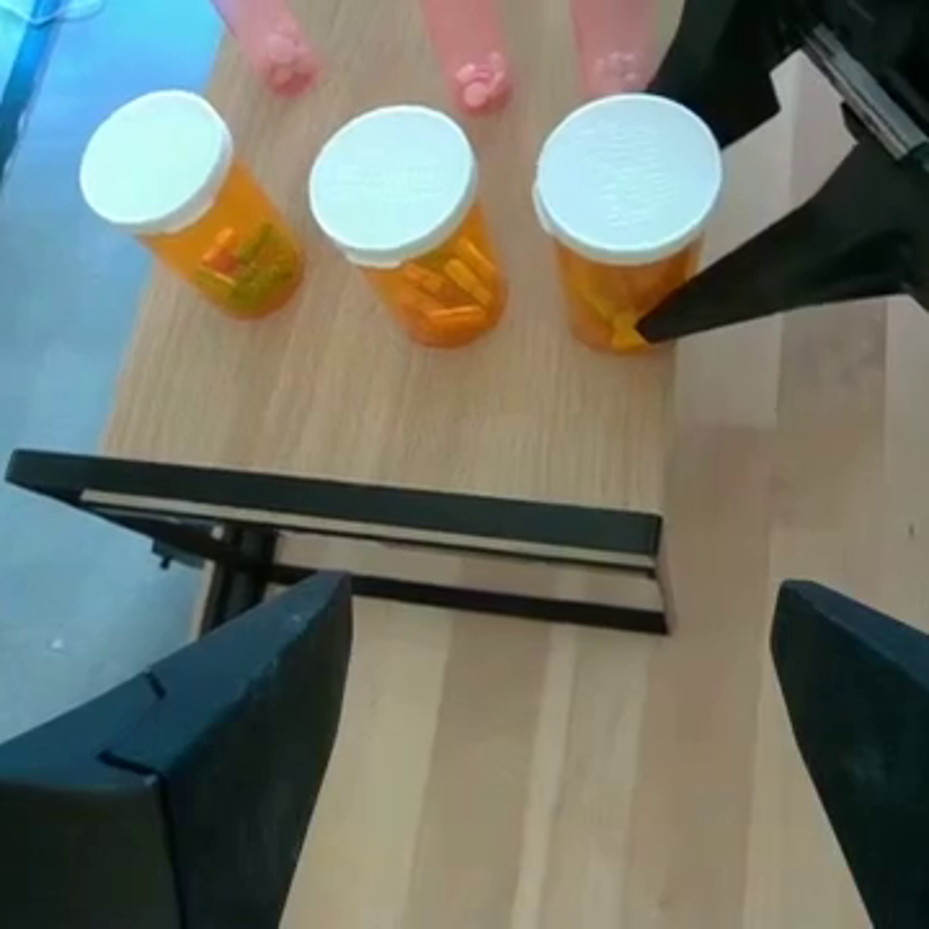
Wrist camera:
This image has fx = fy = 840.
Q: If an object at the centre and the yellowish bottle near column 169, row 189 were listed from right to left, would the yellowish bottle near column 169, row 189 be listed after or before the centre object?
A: after
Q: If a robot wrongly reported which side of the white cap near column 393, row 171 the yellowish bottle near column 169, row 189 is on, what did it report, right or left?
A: right
